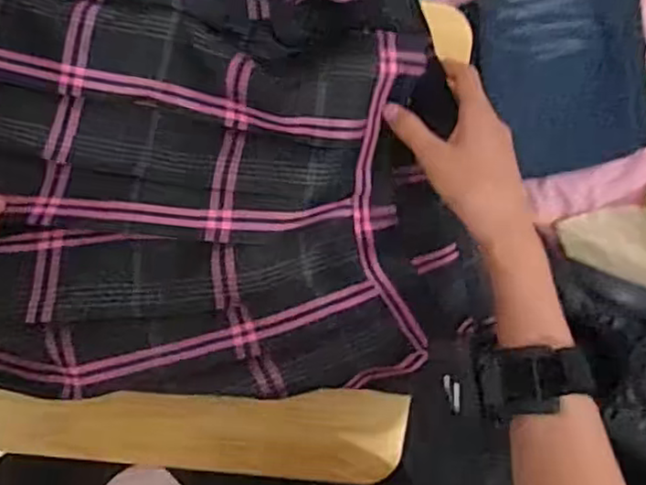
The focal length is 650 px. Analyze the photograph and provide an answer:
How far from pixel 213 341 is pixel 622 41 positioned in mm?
620

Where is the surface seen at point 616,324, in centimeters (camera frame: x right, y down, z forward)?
(32.1, 8.6, 72.2)

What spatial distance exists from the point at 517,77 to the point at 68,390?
59.7cm

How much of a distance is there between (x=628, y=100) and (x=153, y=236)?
0.636m

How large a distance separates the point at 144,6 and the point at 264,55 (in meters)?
0.092

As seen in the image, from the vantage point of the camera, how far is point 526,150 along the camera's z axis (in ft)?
2.701

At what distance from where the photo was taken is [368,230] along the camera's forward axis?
48.6 centimetres

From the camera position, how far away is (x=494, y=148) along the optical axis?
417mm

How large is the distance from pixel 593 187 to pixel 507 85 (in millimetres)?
196

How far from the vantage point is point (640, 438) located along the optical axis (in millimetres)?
753

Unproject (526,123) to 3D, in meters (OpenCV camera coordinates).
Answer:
(0.258, -0.152, 0.803)

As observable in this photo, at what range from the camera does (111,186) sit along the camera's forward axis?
0.477 metres

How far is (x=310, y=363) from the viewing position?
49.4 cm

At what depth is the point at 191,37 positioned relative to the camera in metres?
0.458

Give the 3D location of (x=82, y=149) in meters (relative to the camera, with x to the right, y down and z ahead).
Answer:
(-0.175, -0.069, 0.472)

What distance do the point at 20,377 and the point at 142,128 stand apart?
195 millimetres

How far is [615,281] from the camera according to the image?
725 mm

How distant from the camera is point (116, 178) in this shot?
0.478m
